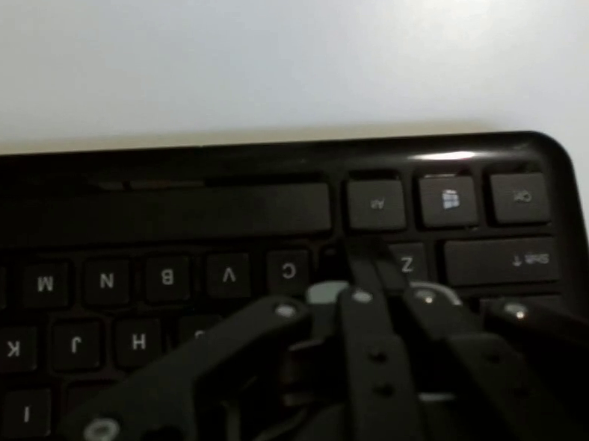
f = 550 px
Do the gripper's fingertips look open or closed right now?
They look closed

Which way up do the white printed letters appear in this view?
The letters appear upside down.

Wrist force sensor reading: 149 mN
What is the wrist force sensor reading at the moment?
149 mN

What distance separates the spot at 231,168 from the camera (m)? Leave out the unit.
0.179

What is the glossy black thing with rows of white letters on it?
A computer keyboard

